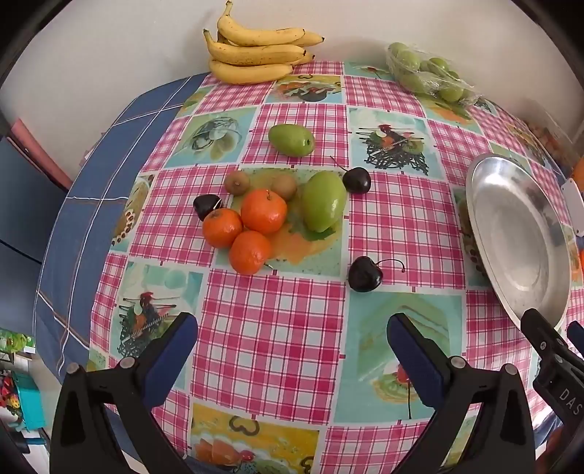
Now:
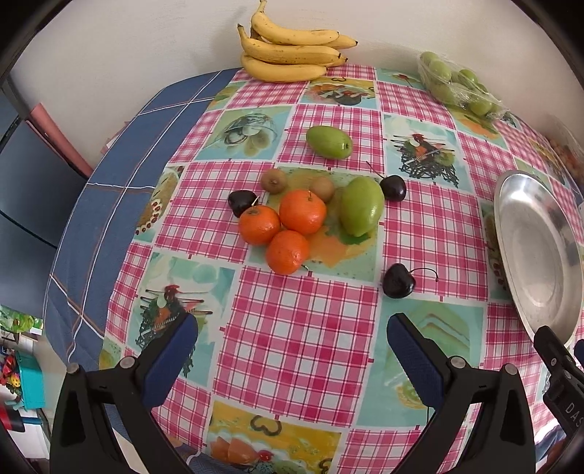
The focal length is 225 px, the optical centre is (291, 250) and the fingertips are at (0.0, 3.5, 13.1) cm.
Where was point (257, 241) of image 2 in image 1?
[220, 244]
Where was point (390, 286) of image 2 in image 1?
[355, 279]
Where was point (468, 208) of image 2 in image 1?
[440, 194]
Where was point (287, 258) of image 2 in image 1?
[247, 259]
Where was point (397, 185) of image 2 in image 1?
[361, 178]
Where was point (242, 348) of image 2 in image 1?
[214, 350]
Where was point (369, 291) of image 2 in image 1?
[336, 286]
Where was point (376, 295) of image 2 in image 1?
[344, 290]
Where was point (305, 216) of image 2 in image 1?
[264, 216]
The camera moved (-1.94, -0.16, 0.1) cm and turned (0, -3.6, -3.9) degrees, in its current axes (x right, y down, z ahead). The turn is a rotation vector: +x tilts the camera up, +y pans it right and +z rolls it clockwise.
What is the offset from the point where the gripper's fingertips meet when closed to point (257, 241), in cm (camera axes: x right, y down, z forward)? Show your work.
In image 1: (220, 244)
Lens distortion: too large to triangulate
Depth ≈ 18.8 cm
Right of the camera = (x - centre x) · depth / focal length = (257 - 291) · 18.8 / 225 = -2.8 cm
Down from the camera = (y - centre y) · depth / focal length = (241 - 250) · 18.8 / 225 = -0.8 cm
Offset = (right, down, depth) - fingertips = (-2.8, -0.8, 18.8) - (0.0, 3.5, 13.1) = (-2.8, -4.3, 5.7) cm
Between the fingers? no
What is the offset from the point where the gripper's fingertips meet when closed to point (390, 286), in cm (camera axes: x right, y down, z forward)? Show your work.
In image 1: (355, 279)
Lens distortion: too large to triangulate
Depth ≈ 16.3 cm
Right of the camera ≈ 7.8 cm
Down from the camera ≈ 2.8 cm
Offset = (right, down, depth) - fingertips = (7.8, 2.8, 16.3) - (0.0, 3.5, 13.1) = (7.8, -0.7, 3.2) cm
Between the fingers? no
